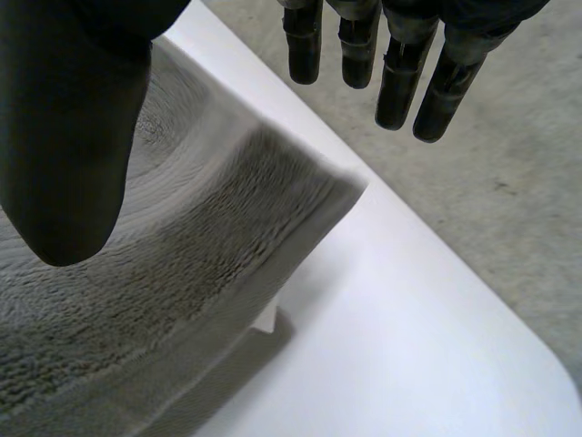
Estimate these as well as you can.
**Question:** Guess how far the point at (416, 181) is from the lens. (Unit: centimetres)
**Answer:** 52.3 cm

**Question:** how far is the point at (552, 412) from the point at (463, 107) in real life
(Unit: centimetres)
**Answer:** 36.5 cm

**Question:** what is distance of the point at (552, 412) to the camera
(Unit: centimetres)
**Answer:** 36.8 cm

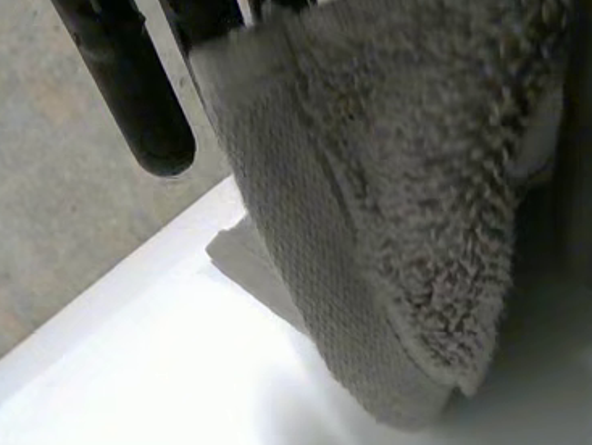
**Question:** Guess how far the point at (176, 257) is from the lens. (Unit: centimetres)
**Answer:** 52.3 cm

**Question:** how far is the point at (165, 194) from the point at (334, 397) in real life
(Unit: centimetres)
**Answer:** 45.9 cm

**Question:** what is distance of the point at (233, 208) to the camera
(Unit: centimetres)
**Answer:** 54.0 cm

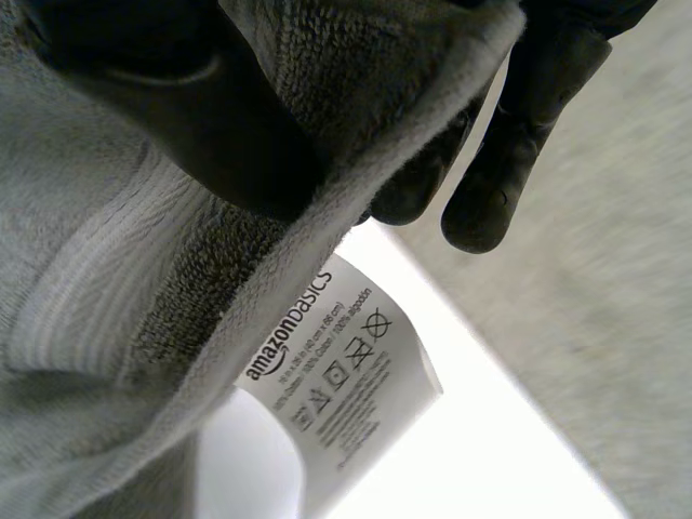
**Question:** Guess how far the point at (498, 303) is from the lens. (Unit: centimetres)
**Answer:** 64.9 cm

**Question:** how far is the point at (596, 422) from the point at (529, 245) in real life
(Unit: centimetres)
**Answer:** 26.3 cm

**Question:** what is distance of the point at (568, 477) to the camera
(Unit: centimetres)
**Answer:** 55.8 cm

